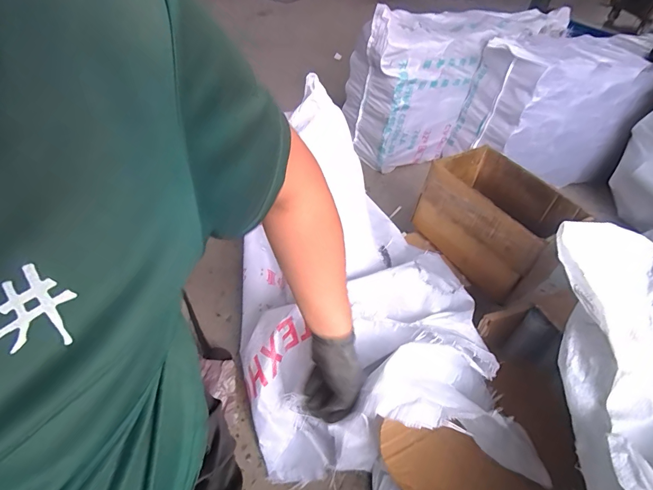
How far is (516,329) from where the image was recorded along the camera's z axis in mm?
728

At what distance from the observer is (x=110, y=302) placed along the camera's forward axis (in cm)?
18.5

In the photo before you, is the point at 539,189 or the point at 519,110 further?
the point at 519,110

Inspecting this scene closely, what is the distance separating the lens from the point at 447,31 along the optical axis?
1.218m

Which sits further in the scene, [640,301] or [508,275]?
[508,275]

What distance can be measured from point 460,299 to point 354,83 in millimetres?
924

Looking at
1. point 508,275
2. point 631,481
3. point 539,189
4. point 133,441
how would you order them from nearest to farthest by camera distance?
point 133,441 → point 631,481 → point 508,275 → point 539,189

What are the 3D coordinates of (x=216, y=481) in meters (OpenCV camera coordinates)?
(-0.106, 0.229, 0.368)

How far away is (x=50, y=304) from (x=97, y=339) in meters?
0.026

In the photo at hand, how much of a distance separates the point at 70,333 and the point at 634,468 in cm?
51.3

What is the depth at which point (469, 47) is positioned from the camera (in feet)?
4.046

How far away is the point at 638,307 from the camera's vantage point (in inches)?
16.90

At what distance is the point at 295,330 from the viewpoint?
75.3 cm

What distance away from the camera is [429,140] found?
4.747ft

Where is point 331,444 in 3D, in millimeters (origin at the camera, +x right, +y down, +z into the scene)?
(10, 387, 740)

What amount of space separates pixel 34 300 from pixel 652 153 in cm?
157.3

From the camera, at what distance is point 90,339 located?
0.588ft

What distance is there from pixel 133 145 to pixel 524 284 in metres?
0.867

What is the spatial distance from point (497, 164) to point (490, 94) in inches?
18.04

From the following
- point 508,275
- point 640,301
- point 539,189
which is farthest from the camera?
point 539,189

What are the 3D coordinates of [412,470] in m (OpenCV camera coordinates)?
(0.132, 0.346, 0.585)

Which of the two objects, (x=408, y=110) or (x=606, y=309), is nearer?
(x=606, y=309)

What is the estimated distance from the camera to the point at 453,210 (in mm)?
879
